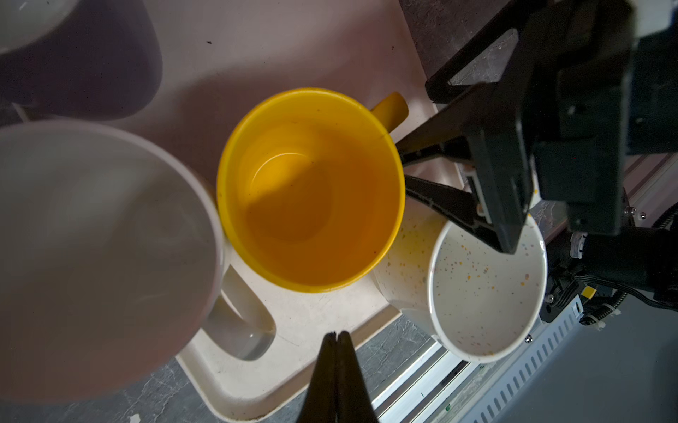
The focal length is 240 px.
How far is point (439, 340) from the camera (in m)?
0.129
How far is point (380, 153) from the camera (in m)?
0.114
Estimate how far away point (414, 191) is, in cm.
13.6
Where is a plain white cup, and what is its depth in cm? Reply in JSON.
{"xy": [76, 341], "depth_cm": 9.1}
